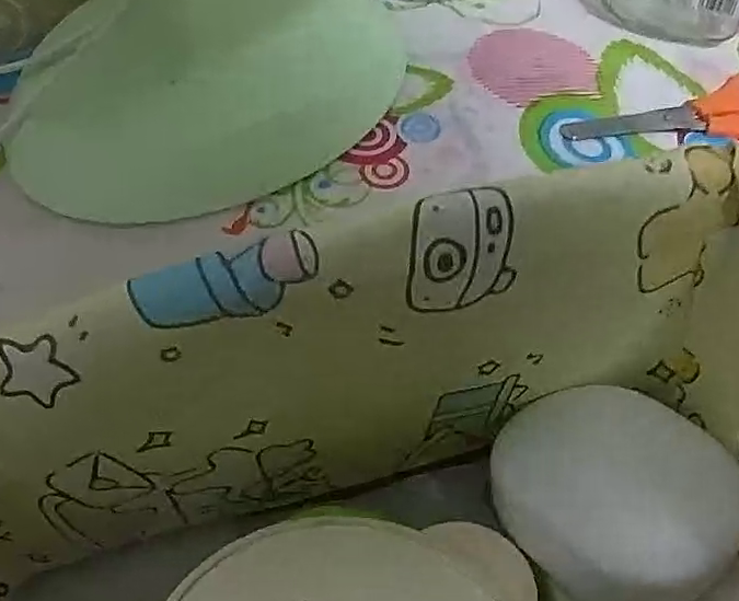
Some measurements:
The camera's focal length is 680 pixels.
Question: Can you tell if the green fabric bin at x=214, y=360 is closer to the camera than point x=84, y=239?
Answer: yep

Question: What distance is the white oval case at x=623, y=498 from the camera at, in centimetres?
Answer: 11.7 cm

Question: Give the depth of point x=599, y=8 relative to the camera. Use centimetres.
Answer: 30.3 cm

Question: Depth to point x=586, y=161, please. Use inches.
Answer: 9.5 in

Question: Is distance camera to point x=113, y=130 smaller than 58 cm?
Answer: yep

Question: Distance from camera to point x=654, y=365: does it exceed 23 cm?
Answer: nope

